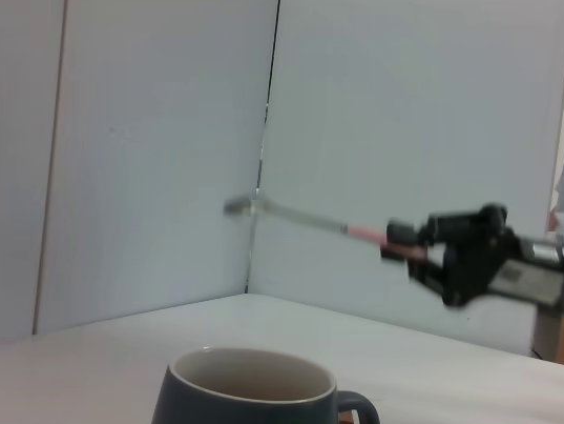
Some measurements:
the spot at <542, 163>/the spot at <88, 403> closer to camera: spot at <88, 403>
measured depth of the spot at <88, 175> (cm): 63.5
the spot at <8, 325> vs the spot at <254, 295> closest: spot at <8, 325>
the spot at <145, 44> distance to camera (cm): 68.3
depth at the spot at <346, 174> (cm): 90.0
